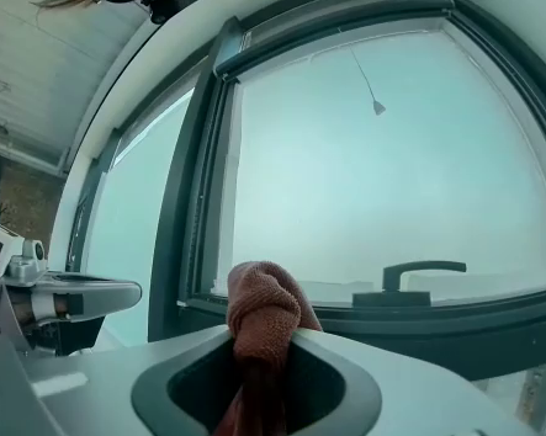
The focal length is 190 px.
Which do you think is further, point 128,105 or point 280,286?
point 128,105

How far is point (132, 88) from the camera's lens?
1.184 metres

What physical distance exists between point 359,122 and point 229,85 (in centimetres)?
49.6

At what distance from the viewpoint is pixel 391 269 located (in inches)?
9.93

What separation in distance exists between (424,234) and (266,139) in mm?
430

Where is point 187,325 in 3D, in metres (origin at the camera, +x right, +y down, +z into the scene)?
(-0.193, 0.244, 0.358)

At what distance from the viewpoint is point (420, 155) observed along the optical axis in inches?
12.02

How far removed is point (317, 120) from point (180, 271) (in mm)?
495

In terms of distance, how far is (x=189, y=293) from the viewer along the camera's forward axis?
1.222 ft

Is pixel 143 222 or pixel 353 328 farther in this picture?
pixel 143 222

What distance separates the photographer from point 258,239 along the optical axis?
0.419 metres

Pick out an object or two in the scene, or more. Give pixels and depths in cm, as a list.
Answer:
- cloth [264, 302]: 8.4 cm

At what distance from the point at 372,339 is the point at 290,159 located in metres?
0.395

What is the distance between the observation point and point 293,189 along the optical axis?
414 millimetres

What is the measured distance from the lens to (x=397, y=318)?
0.205 metres

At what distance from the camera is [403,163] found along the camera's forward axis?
0.318m

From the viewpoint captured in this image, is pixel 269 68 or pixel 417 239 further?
pixel 269 68

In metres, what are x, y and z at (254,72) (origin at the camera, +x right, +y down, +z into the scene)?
(-0.060, -0.528, 0.587)
